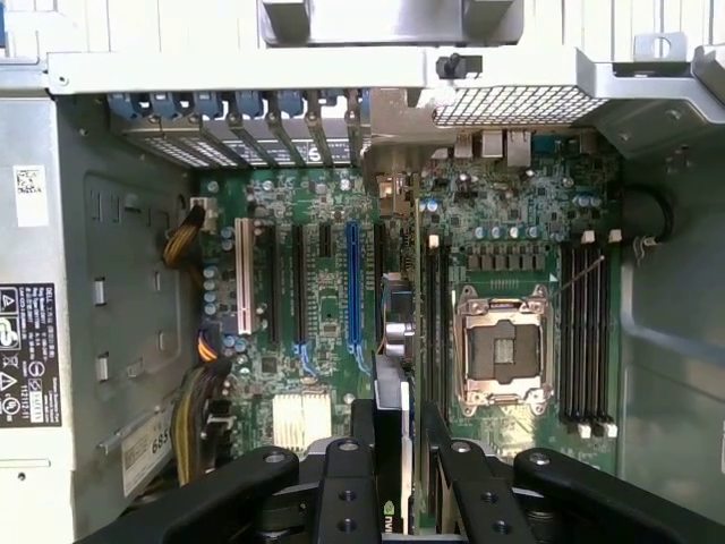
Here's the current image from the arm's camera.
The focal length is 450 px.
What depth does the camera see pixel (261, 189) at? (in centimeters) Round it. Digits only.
34
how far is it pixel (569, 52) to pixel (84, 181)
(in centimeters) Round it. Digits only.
23
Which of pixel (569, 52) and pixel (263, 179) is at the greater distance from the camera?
pixel (263, 179)
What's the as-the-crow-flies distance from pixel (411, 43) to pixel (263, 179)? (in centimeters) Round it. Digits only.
16
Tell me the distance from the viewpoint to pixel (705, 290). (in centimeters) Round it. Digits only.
26
